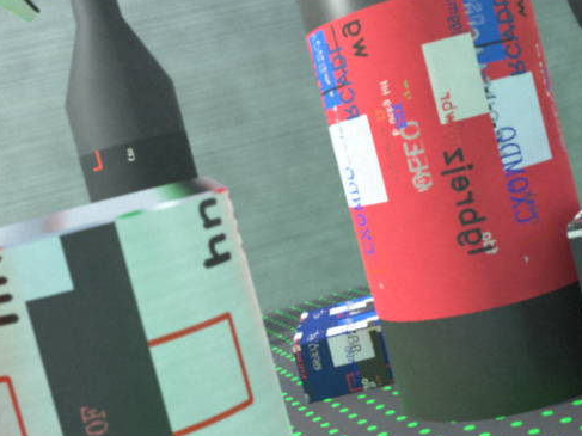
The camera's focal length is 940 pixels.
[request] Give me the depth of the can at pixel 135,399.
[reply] about 0.209 m
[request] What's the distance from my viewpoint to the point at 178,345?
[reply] about 0.213 m
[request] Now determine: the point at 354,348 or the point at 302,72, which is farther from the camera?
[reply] the point at 302,72
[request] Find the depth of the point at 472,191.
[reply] about 0.333 m
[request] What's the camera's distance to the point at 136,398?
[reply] about 0.209 m
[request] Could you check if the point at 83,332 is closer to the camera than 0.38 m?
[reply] yes
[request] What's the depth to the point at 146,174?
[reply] about 0.617 m
